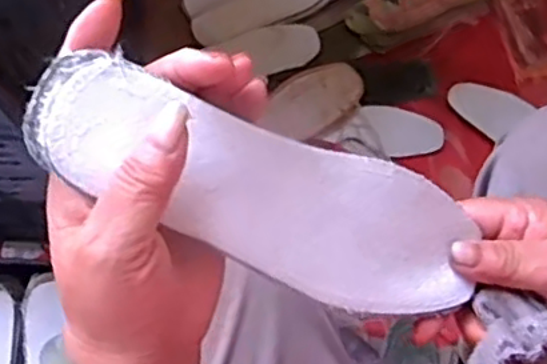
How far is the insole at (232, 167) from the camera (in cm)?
32.5
